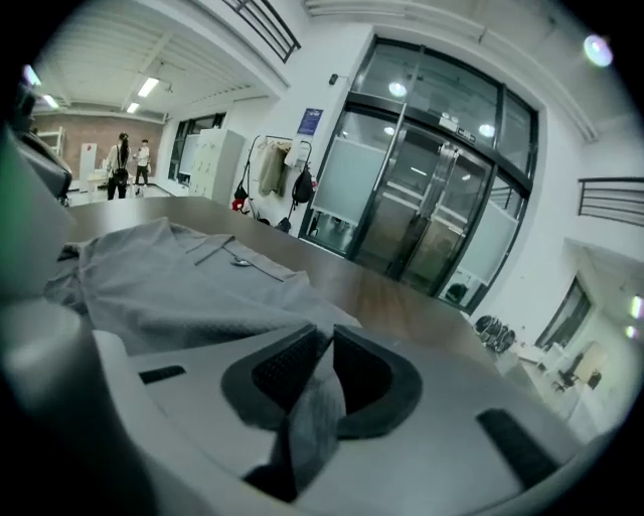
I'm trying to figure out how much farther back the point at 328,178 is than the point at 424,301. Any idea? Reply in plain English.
Approximately 6.5 feet.
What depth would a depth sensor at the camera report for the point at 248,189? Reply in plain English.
I'd estimate 7.6 feet.
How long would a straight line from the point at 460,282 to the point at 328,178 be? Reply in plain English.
Around 9.4 feet.
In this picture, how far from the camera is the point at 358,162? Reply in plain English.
Its depth is about 7.0 feet.
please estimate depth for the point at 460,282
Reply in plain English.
6.8 feet, roughly.
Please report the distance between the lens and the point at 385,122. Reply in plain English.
6.0 feet from the camera.
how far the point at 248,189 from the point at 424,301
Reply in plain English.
About 9.1 feet apart.
